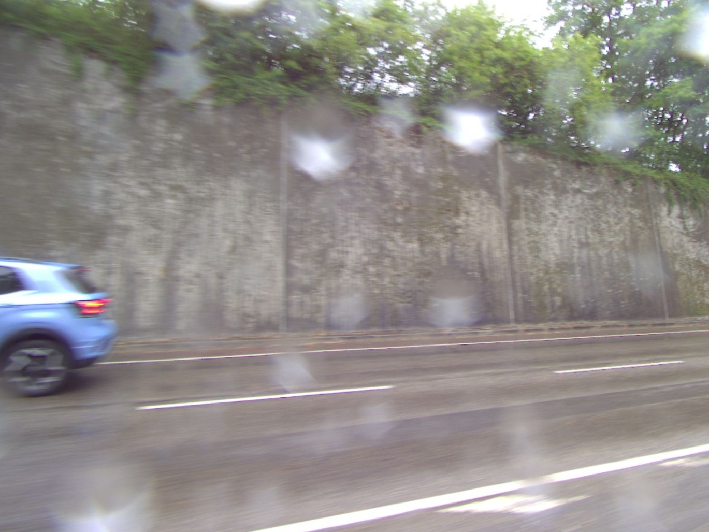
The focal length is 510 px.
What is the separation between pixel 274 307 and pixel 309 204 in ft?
7.85

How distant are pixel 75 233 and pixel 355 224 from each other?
18.3 feet

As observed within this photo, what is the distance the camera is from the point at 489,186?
44.5 feet

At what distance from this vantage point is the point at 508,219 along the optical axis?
13.6 meters

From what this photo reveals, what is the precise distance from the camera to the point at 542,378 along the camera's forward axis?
7.21 m

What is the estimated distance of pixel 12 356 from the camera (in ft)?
20.2

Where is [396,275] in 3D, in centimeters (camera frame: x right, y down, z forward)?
(102, 22, 1206)

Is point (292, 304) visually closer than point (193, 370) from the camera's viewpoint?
No

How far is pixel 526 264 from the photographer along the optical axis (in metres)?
13.6

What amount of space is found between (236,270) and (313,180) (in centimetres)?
269

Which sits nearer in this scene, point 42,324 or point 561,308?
point 42,324

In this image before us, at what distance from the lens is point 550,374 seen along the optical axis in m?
7.42

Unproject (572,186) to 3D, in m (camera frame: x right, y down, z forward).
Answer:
(6.51, -2.28, 14.78)

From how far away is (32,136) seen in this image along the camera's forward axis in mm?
9899

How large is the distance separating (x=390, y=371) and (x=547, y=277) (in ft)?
17.5

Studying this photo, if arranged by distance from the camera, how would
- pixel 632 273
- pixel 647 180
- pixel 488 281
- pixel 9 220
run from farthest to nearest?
pixel 647 180 → pixel 632 273 → pixel 488 281 → pixel 9 220

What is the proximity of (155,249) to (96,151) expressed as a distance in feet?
6.84

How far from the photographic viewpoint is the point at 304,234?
37.3 feet

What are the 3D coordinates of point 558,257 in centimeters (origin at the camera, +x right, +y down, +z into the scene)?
(580, -24, 1404)

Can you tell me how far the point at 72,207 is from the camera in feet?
32.5

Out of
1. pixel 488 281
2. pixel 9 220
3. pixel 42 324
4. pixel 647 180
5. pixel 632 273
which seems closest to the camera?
pixel 42 324

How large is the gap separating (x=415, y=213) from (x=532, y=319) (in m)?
4.20

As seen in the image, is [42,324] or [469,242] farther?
[469,242]
